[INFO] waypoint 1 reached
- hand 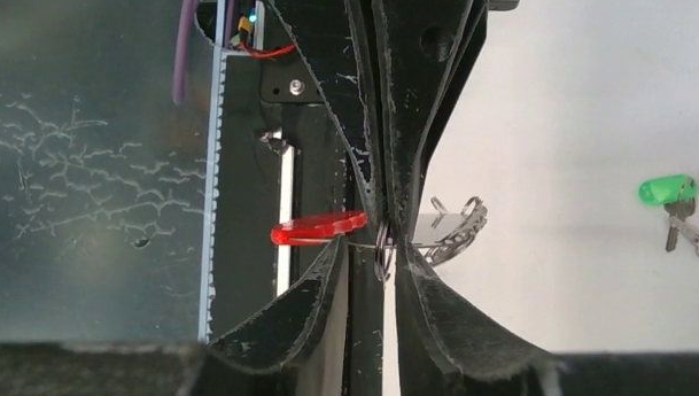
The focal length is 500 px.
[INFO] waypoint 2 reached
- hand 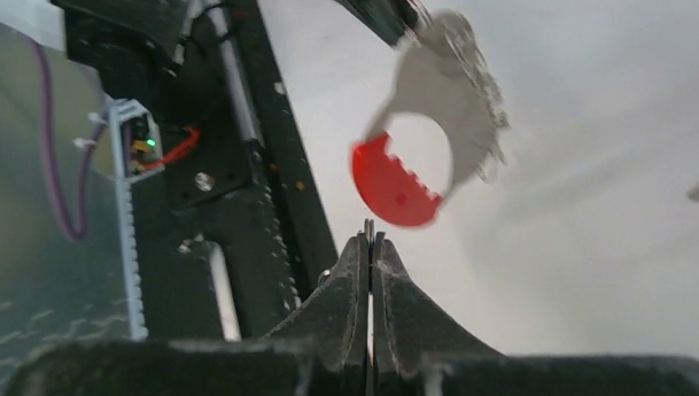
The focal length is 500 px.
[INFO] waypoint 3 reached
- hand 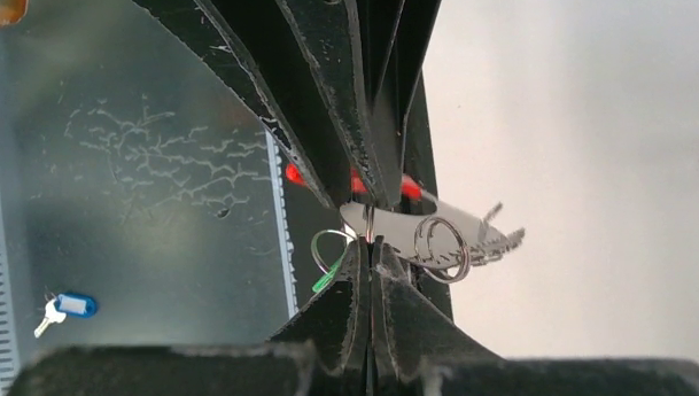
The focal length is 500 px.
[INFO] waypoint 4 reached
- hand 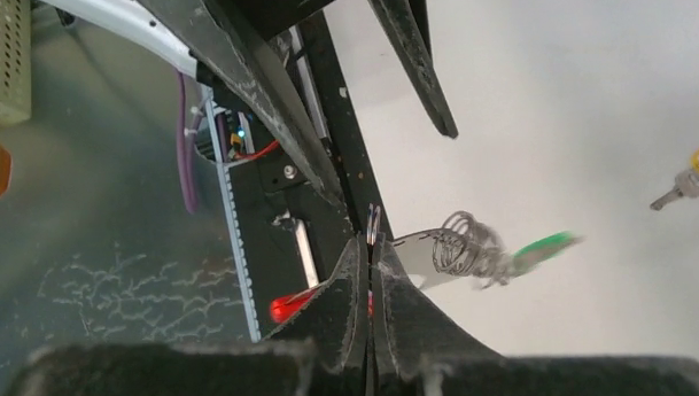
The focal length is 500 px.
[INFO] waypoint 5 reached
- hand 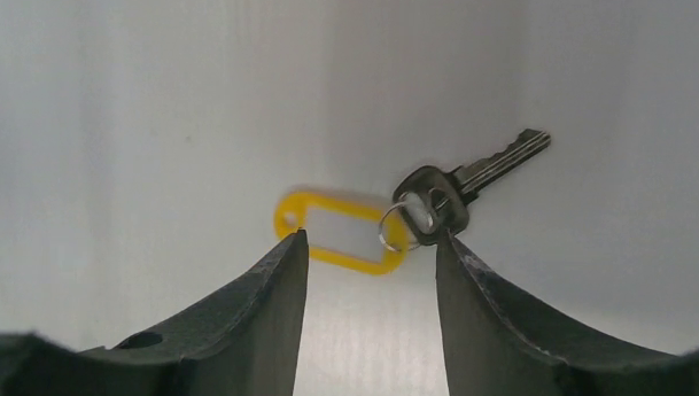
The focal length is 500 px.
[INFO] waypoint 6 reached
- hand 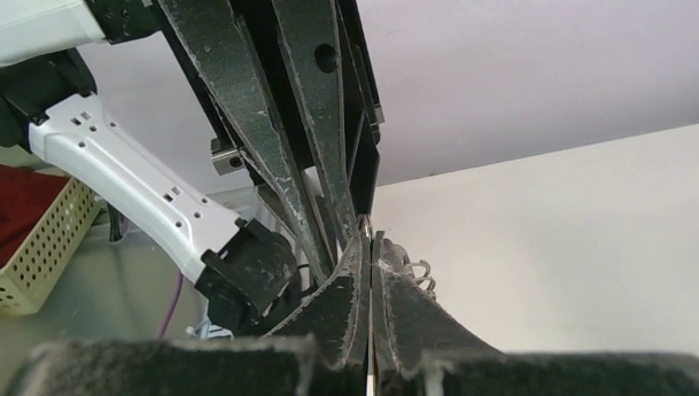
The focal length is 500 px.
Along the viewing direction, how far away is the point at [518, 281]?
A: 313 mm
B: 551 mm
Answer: B
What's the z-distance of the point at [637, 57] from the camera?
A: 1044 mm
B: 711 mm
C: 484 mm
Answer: B
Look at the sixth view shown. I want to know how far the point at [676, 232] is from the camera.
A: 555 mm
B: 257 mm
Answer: A
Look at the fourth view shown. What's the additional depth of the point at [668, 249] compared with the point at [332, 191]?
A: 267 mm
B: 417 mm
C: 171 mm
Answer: A
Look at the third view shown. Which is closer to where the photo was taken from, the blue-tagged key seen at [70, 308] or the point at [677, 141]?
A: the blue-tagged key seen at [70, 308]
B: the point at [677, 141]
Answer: B
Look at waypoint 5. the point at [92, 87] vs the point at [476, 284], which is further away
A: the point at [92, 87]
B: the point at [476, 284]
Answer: A
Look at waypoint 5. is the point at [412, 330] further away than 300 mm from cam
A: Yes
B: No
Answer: B
